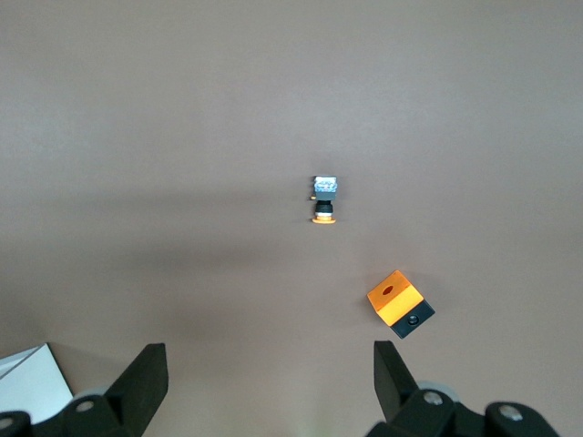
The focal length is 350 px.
Query: sideways and vertical correction to aim the gripper at the button @ [323, 202]?
1: 6.5 cm to the right, 3.9 cm up
2: 6.5 cm to the right, 3.9 cm down
3: 6.5 cm to the left, 3.9 cm down
4: 6.5 cm to the left, 3.9 cm up
Result: 1: 6.5 cm to the right, 3.9 cm up
